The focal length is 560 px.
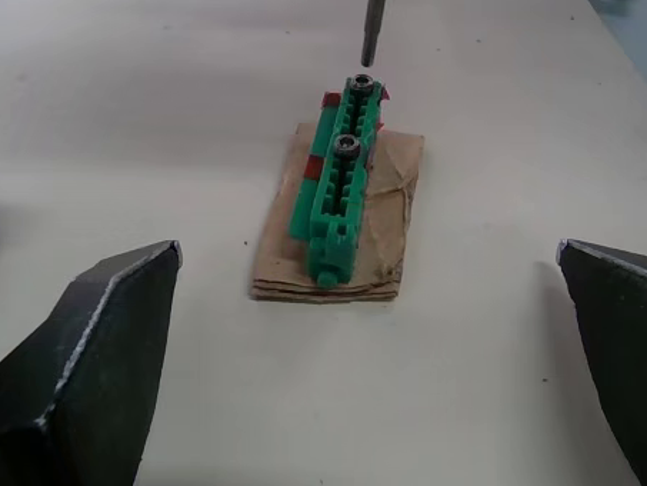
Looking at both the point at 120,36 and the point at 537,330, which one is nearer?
the point at 537,330

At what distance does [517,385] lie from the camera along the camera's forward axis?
0.10 meters

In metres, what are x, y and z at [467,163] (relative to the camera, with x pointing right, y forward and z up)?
(0.034, 0.133, 0.019)

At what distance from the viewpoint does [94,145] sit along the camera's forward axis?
135mm

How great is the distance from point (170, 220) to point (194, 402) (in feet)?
0.14

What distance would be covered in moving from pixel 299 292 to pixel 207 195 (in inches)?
1.36

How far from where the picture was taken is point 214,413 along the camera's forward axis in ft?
0.30

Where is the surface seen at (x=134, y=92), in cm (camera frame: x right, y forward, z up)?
(-5.1, 15.0, 4.1)

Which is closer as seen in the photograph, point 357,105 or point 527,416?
point 527,416

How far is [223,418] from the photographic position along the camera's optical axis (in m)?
0.09

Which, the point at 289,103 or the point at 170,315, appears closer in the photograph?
the point at 170,315

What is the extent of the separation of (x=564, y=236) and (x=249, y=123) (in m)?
0.08

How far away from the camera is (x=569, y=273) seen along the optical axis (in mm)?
105

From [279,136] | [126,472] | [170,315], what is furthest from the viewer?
[279,136]

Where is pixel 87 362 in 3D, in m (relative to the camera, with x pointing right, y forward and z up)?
(-0.027, 0.064, -0.014)

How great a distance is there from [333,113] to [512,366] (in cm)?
6.6

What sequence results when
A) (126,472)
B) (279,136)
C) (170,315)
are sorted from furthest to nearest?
(279,136) → (170,315) → (126,472)

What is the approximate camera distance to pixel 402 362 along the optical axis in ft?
0.32

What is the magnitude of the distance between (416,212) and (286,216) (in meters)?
0.03

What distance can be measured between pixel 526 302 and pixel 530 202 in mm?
28

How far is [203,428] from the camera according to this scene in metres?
0.09

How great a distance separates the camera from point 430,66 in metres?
0.16

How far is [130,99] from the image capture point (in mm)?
148
